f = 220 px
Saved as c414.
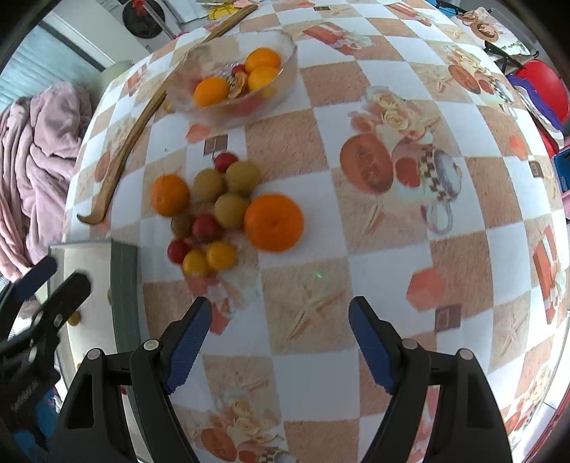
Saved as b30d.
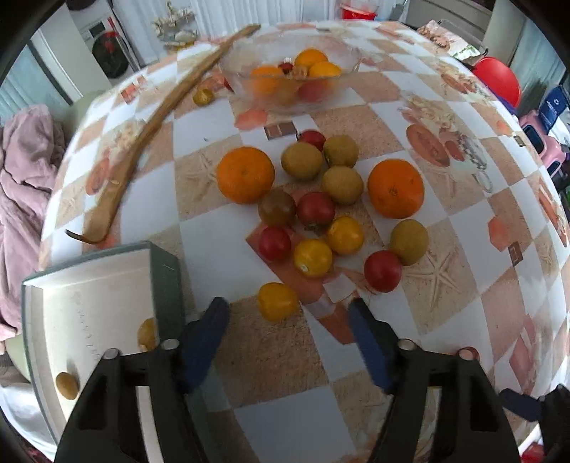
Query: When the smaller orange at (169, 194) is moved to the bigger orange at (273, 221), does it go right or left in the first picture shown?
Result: right
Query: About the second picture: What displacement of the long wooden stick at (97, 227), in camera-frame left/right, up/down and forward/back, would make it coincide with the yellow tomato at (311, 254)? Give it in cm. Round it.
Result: right by 19; down by 2; back by 3
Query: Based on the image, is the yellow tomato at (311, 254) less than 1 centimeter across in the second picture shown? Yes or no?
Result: no
